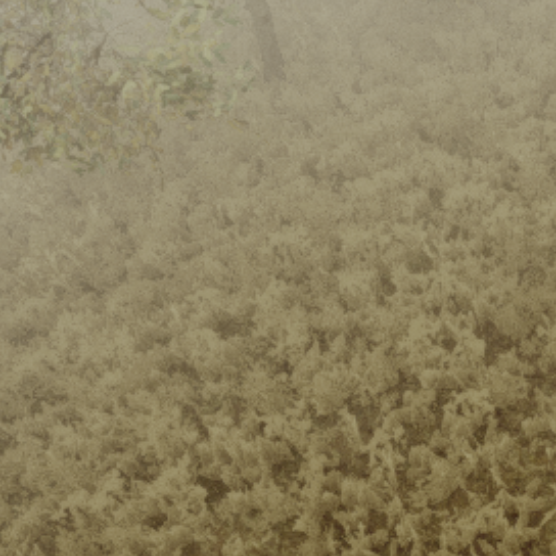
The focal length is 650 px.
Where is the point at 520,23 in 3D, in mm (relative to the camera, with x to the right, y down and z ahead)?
(4186, -4393, 10737)

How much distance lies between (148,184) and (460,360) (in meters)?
6.20

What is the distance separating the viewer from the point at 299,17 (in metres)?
12.2

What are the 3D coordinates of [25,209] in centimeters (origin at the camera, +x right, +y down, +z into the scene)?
(-361, -101, 1079)

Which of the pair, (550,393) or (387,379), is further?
(387,379)

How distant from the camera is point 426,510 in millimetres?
5257

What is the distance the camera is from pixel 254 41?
512 inches

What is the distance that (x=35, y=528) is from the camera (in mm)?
6959

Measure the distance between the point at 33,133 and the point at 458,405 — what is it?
5.73 meters

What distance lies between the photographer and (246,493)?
20.1 ft

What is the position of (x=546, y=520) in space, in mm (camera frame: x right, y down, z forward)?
(2125, 1918, 4816)

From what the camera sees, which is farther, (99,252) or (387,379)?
(99,252)

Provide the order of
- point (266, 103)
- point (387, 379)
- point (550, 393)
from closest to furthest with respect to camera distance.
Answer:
point (550, 393)
point (387, 379)
point (266, 103)

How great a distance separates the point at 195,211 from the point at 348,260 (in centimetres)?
290

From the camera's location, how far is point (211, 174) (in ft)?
31.9

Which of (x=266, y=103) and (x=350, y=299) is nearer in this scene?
(x=350, y=299)

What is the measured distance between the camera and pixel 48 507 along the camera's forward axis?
707 centimetres

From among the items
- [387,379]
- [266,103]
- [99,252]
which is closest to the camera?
[387,379]

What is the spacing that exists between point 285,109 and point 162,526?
7529mm

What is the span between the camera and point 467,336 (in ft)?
20.1

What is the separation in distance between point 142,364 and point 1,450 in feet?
6.34

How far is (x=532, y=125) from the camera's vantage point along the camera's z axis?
27.9 feet

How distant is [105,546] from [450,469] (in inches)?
136
